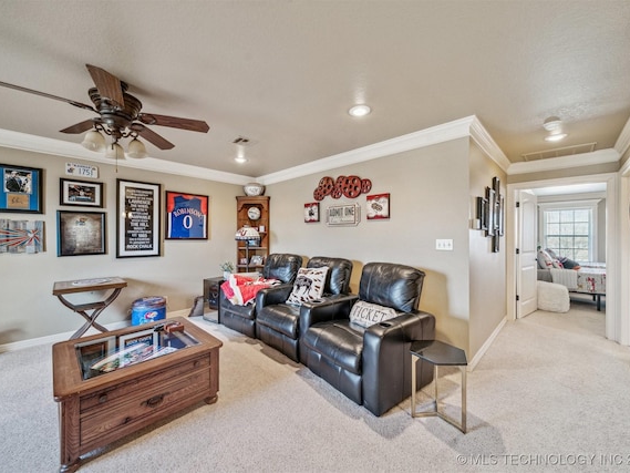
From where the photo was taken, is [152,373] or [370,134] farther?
[370,134]

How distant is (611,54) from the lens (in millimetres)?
1701

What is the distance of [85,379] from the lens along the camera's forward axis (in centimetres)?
157

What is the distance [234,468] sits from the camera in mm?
1518

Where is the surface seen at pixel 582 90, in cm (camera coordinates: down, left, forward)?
(-109, -198, 211)

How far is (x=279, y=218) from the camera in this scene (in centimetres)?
472

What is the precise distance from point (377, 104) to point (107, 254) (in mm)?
3746

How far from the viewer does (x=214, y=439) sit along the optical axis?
172 centimetres

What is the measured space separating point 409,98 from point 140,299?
157 inches

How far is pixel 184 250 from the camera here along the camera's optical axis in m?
4.27

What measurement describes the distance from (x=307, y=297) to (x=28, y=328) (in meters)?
3.21

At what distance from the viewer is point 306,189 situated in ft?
14.0

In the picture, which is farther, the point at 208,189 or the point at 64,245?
the point at 208,189

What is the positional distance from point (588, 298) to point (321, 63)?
23.9 feet

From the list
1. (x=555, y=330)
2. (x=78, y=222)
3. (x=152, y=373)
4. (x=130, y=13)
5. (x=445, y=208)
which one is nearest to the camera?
(x=130, y=13)

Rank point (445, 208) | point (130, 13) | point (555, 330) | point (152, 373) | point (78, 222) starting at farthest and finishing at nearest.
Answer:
1. point (555, 330)
2. point (78, 222)
3. point (445, 208)
4. point (152, 373)
5. point (130, 13)

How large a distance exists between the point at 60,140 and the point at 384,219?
393cm

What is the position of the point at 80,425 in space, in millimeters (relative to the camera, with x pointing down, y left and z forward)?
(1064, 1321, 1485)

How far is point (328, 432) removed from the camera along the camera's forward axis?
1810mm

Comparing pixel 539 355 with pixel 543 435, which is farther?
pixel 539 355

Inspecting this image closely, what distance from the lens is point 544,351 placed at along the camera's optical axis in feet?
10.4

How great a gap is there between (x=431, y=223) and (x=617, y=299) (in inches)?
108

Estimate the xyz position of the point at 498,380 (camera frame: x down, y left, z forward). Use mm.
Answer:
(1296, -1651, 2532)
